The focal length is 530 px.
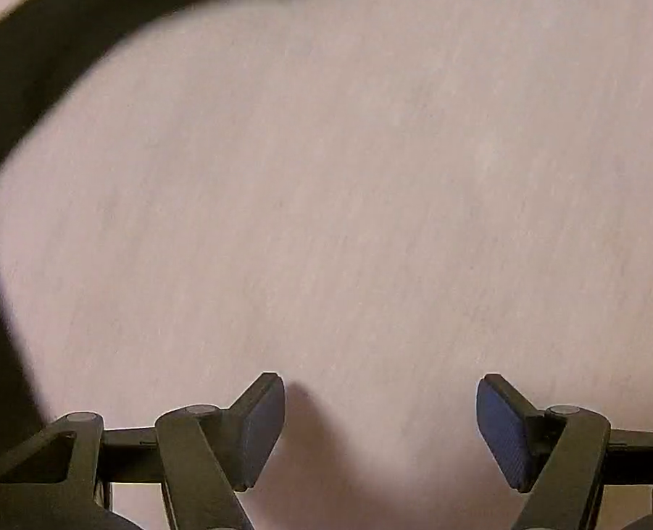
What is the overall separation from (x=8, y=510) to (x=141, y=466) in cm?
3.1

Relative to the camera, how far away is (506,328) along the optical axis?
18.5 cm

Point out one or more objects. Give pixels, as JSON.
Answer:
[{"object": "bed", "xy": [417, 188]}]

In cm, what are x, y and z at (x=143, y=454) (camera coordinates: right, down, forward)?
(-3.3, 3.3, 8.8)

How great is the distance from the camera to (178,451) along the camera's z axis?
8.3 centimetres

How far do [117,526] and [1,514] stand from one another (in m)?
0.017

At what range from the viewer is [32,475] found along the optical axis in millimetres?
76

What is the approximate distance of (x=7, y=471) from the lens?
7.2 centimetres

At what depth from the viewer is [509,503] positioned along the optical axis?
6.84 inches

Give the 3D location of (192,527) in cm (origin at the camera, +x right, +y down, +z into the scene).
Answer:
(-1.8, 3.3, 6.2)

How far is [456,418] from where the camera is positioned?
0.598 feet

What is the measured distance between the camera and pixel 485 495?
0.575ft

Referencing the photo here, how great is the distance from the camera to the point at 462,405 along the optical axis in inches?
7.20
